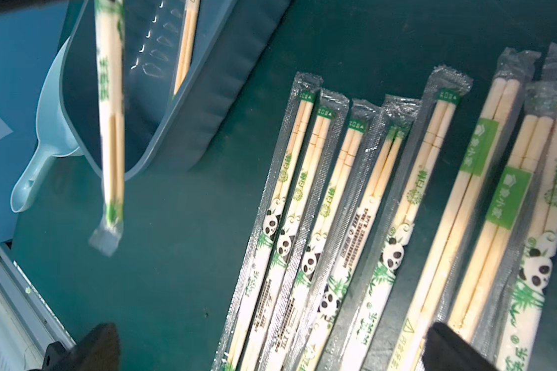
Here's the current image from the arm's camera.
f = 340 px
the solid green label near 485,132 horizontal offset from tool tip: Right by 11 centimetres
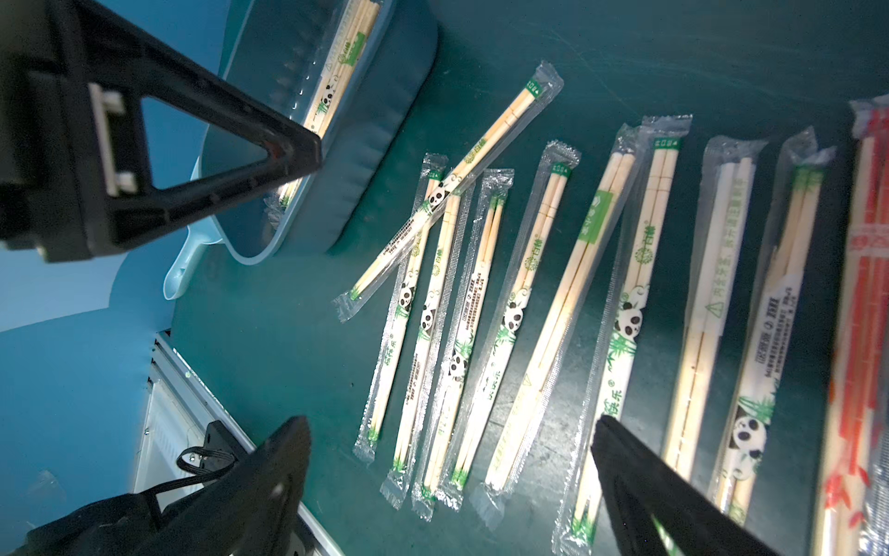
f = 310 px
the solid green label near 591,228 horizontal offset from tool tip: Right by 8 centimetres
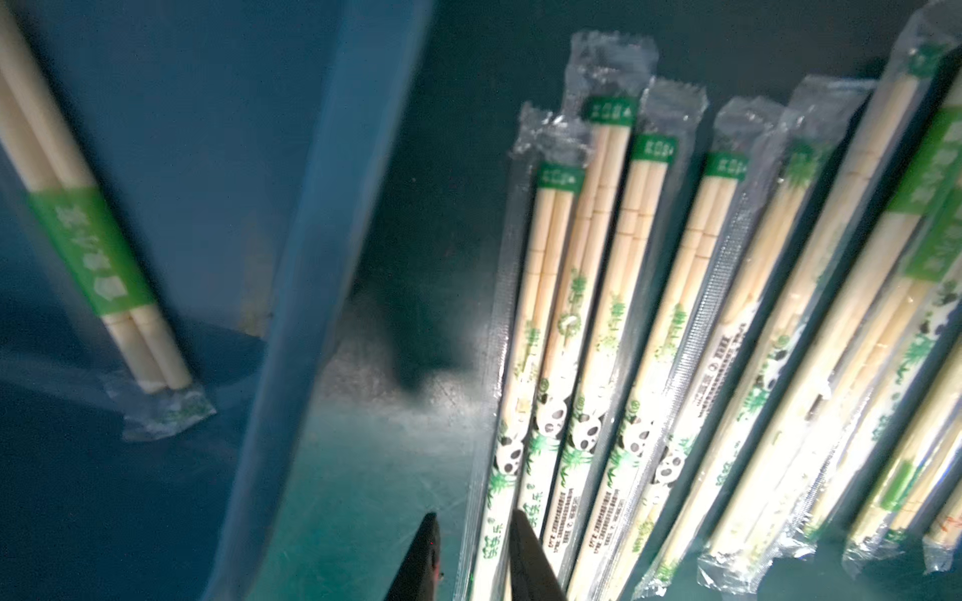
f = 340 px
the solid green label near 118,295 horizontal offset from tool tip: Left by 10 centimetres
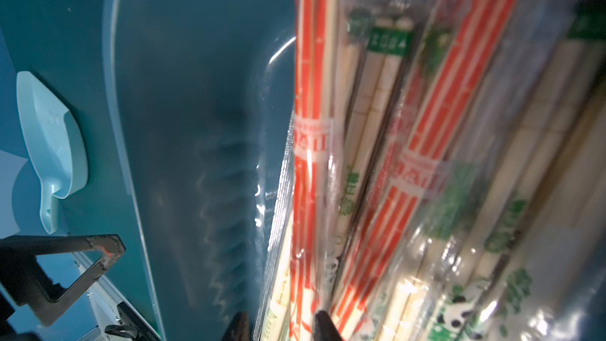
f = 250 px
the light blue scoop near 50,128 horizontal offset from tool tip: Left by 31 centimetres
